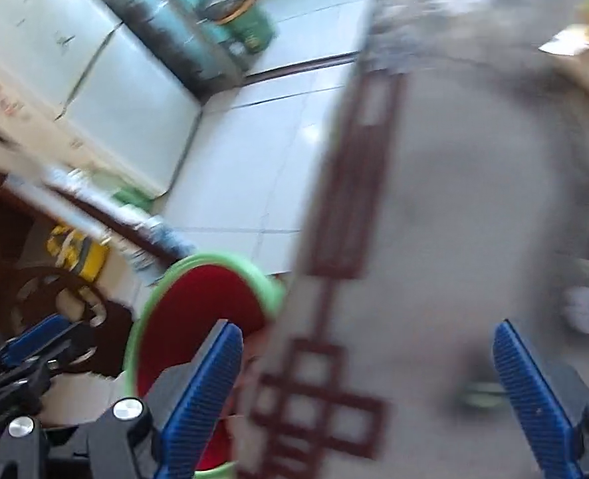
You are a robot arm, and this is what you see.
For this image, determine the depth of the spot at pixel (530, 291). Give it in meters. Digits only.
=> 0.199
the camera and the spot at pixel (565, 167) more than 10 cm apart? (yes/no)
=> yes
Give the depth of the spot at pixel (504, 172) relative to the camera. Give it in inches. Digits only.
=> 9.2
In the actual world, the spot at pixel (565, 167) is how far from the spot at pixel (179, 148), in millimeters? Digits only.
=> 1758
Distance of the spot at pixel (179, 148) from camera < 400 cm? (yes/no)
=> yes
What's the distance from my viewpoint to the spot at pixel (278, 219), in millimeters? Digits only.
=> 1343
